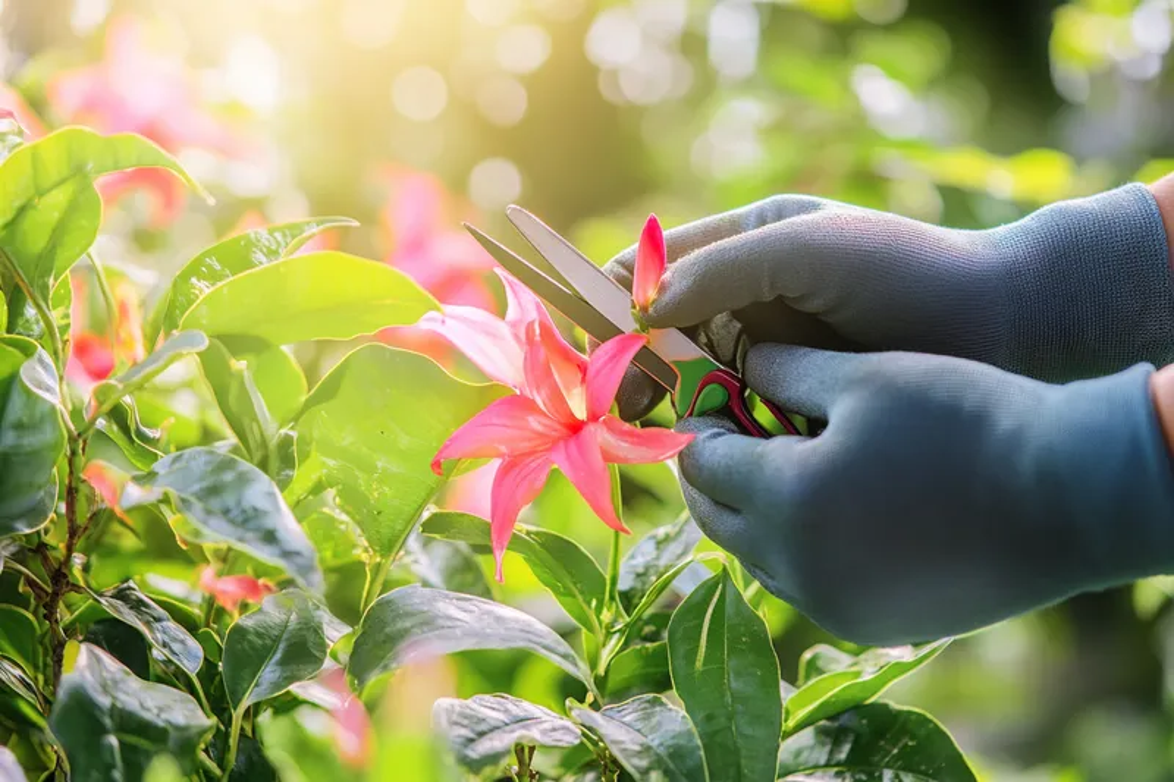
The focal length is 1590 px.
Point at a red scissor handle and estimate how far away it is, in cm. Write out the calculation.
Pixel: (740, 404)
Endpoints: (702, 379), (799, 433)
Size in pixels = √((799 - 702)² + (433 - 379)²) = 111 px
Real size ≈ 4.1 cm
Depth = focal length · real size / size in pixels = 1590 · 4.1 / 111 = 58.7 cm
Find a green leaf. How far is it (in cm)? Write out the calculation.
Pixel: (310, 301)
Endpoints: (184, 316), (424, 292)
Size in pixels = √((424 - 184)² + (316 - 292)²) = 241 px
Real size ≈ 8.1 cm
Depth = focal length · real size / size in pixels = 1590 · 8.1 / 241 = 53.4 cm
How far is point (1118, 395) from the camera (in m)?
0.490
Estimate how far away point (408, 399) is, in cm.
54.0
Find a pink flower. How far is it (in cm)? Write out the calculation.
Pixel: (545, 410)
Endpoints: (480, 310), (621, 530)
Size in pixels = √((621 - 480)² + (530 - 310)²) = 261 px
Real size ≈ 9.0 cm
Depth = focal length · real size / size in pixels = 1590 · 9.0 / 261 = 54.8 cm
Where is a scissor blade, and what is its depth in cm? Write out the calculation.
Pixel: (571, 305)
Endpoints: (464, 225), (675, 383)
Size in pixels = √((675 - 464)² + (383 - 225)²) = 264 px
Real size ≈ 9.7 cm
Depth = focal length · real size / size in pixels = 1590 · 9.7 / 264 = 58.4 cm
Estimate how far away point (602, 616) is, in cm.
58.4
